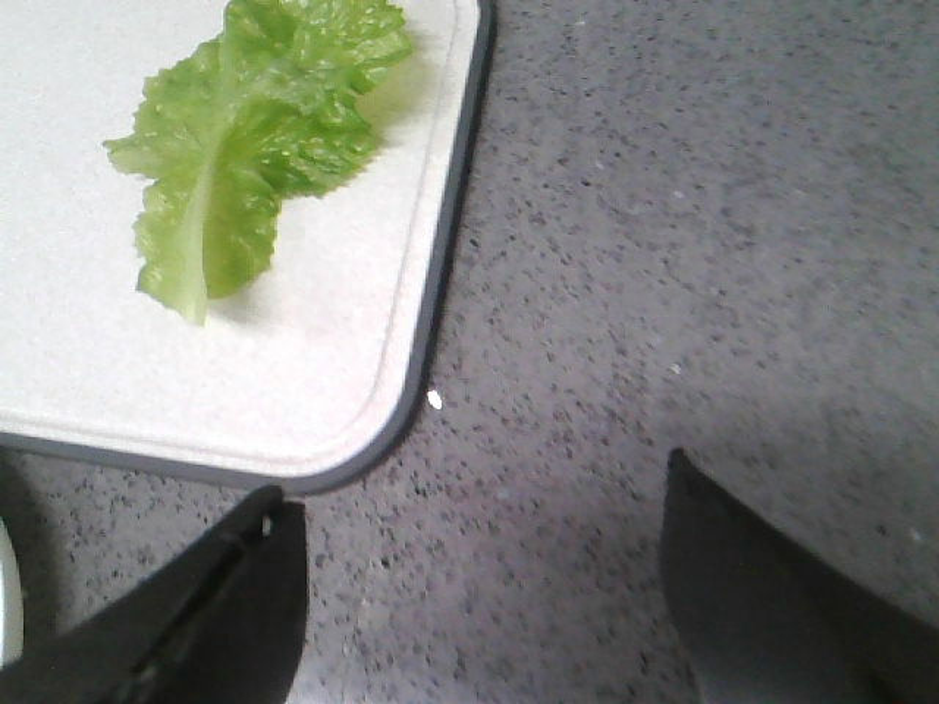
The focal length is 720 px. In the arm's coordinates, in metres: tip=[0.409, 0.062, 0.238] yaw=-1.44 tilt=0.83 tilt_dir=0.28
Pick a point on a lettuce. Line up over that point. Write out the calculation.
Lettuce: at (253, 123)
Going straight down, the gripper lands at: (548, 607)
Error right in the image ≈ -0.101 m
Error up in the image ≈ 0.180 m
Image right, in the arm's axes = (cos(yaw), sin(yaw)) = (cos(-1.44), sin(-1.44)) = (0.130, -0.991)
Image up, in the arm's axes = (-sin(yaw), cos(yaw)) = (0.991, 0.130)
Move = error right * image right + error up * image up = -0.101 * (0.130, -0.991) + 0.180 * (0.991, 0.130) = (0.165, 0.123) m
Goal = tip + move = (0.409, 0.062) + (0.165, 0.123) = (0.574, 0.185) m
Distance to move = sqrt(0.165^2 + 0.123^2) = 0.206 m
Lined up before moving (within 0.02 m)? 0.206 >= 0.02, so no
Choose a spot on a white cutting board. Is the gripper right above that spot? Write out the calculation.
White cutting board: at (282, 392)
Going straight down, the gripper lands at: (548, 607)
Error right in the image ≈ -0.089 m
Error up in the image ≈ 0.074 m
Image right, in the arm's axes = (cos(yaw), sin(yaw)) = (cos(-1.44), sin(-1.44)) = (0.130, -0.991)
Image up, in the arm's axes = (-sin(yaw), cos(yaw)) = (0.991, 0.130)
Move = error right * image right + error up * image up = -0.089 * (0.130, -0.991) + 0.074 * (0.991, 0.130) = (0.062, 0.098) m
Goal = tip + move = (0.409, 0.062) + (0.062, 0.098) = (0.471, 0.160) m
Distance to move = sqrt(0.062^2 + 0.098^2) = 0.116 m
Lined up (within 0.02 m)? 0.116 >= 0.02, so no
